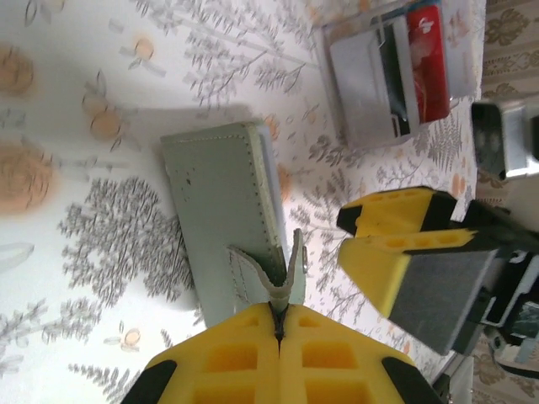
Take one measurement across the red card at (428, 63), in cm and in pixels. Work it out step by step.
Actual size ≈ 2.5 cm
Opposite edges: (413, 65), (445, 62)
Size in the image = √((445 - 413)² + (65 - 62)²) = 32 px
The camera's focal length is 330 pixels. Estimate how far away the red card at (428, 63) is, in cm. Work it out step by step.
Depth = focal length · actual size / size in the image = 330 · 2.5 / 32 = 25.8 cm
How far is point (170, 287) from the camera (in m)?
0.175
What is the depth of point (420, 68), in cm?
25.9
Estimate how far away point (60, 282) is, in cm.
13.8
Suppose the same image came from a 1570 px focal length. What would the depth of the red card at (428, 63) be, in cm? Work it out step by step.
Depth = focal length · actual size / size in the image = 1570 · 2.5 / 32 = 122.7 cm
